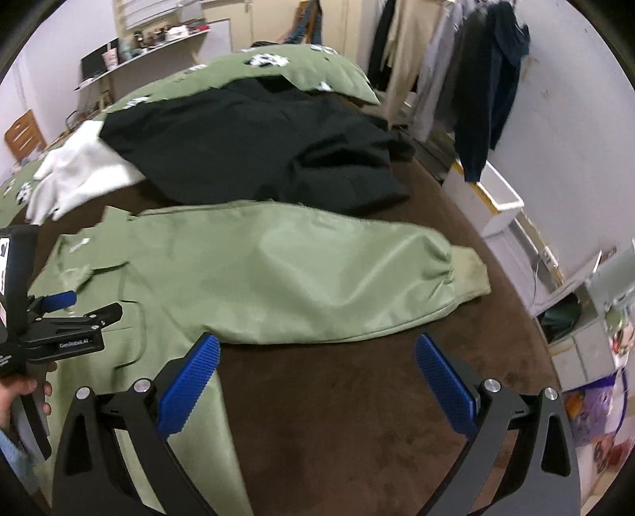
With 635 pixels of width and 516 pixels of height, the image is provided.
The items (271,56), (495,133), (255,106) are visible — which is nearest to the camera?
(255,106)

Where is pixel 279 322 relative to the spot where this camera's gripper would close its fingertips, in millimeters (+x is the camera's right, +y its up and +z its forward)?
(-41, -26, 126)

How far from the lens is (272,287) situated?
0.877 ft

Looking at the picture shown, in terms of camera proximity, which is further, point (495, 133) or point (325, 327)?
point (495, 133)

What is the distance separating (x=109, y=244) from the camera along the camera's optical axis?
1.009ft

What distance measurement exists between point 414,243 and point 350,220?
0.091 meters

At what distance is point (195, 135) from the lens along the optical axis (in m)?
0.401

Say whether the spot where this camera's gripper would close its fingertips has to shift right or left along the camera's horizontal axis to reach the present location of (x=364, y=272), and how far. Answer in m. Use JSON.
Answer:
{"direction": "right", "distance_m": 0.054}

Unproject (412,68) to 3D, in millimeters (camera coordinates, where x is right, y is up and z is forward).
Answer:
(471, 959, 840)

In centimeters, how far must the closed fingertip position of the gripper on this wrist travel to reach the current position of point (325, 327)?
13.1

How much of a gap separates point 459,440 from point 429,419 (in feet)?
0.184

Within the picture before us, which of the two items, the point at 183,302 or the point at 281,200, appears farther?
the point at 281,200

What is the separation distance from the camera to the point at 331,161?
1.155ft

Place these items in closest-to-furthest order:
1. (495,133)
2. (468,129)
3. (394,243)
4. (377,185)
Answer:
(394,243), (377,185), (468,129), (495,133)

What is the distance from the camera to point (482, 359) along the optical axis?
245 mm

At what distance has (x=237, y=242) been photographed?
0.295m

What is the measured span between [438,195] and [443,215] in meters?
0.053

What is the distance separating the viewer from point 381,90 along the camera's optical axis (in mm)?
1004

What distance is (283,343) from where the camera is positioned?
262mm

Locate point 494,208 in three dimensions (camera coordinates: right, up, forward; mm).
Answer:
(698, 221, 758)

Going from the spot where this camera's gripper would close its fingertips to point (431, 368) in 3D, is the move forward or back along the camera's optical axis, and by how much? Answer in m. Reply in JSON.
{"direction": "back", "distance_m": 0.037}

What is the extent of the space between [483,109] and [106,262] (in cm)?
115.5

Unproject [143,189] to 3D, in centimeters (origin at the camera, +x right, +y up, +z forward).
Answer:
(-37.4, 16.1, 41.3)

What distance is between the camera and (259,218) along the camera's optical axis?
1.008ft

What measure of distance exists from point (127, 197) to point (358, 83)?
0.715 m

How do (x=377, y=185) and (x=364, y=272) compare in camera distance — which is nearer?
(x=364, y=272)

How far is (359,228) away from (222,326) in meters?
0.207
